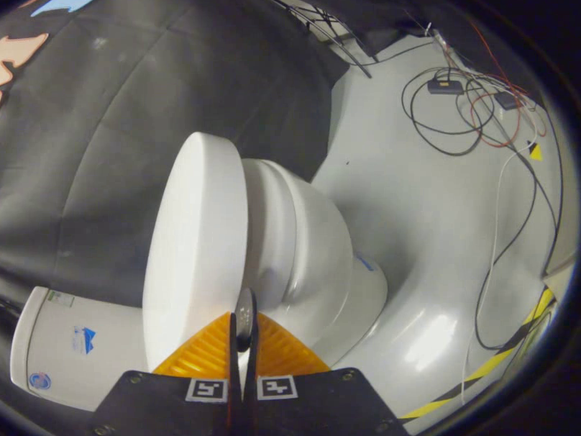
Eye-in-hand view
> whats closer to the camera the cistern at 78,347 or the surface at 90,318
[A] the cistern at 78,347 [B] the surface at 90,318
A
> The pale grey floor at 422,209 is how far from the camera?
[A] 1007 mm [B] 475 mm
B
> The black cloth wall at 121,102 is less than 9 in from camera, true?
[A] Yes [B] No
B
